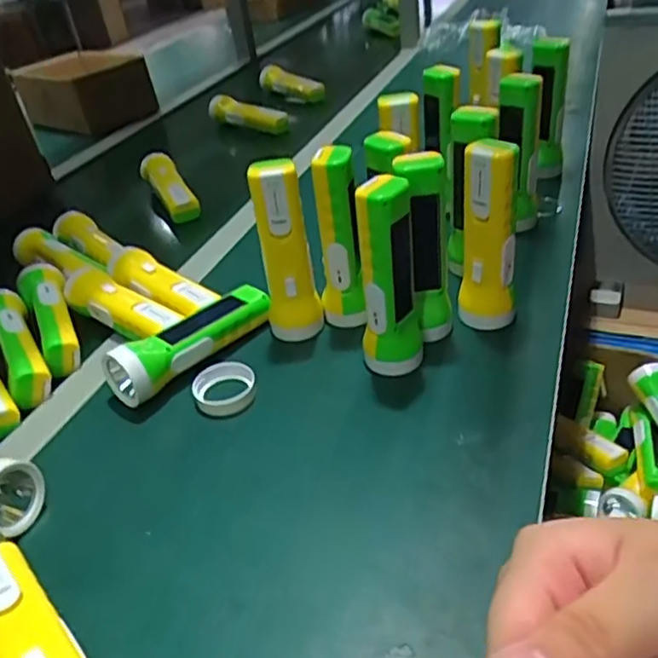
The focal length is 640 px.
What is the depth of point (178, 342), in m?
0.569
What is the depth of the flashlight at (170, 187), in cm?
93.2
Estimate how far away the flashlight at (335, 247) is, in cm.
59.0
